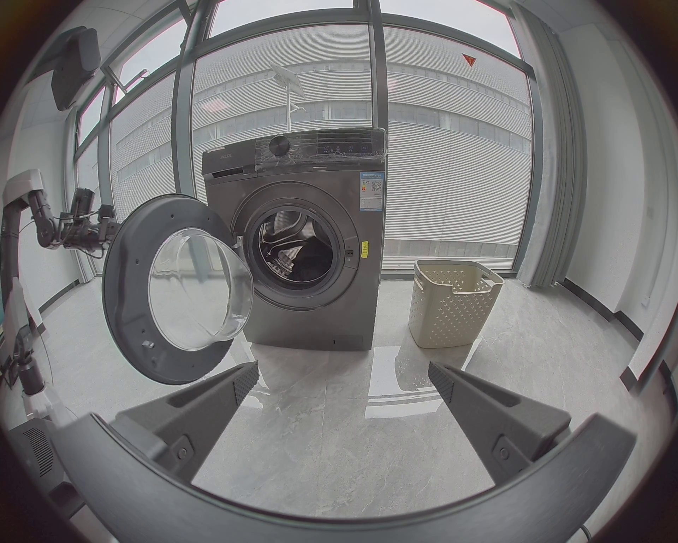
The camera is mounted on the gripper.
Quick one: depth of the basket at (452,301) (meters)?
approximately 0.64 meters
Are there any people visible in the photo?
No, there are none.
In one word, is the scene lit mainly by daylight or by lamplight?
Daylight
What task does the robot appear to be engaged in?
The robot appears to be doing a laundry task.
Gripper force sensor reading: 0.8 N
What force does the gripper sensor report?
The gripper sensor reports a force of 0.8 N.
